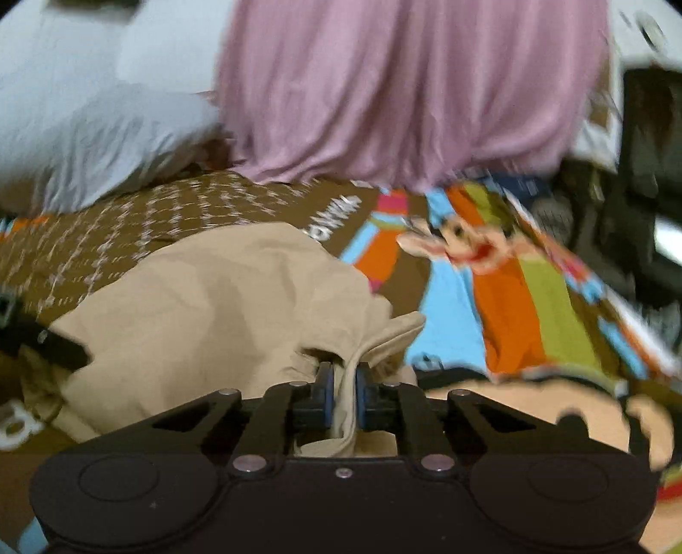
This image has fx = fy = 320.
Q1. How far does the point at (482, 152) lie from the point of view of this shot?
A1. 119.0 centimetres

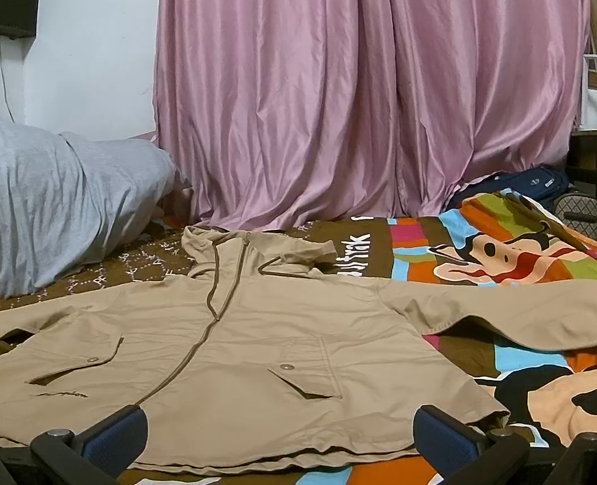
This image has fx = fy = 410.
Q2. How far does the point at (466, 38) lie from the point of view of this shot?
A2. 128.0 centimetres

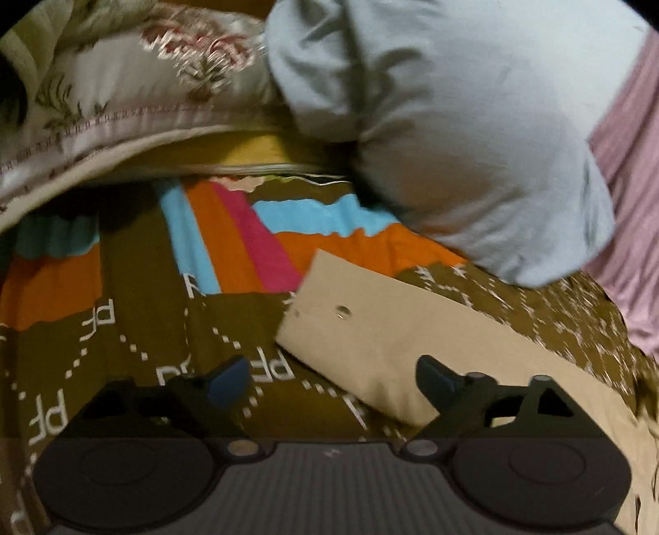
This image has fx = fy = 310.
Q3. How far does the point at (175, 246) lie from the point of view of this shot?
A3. 23.7 centimetres

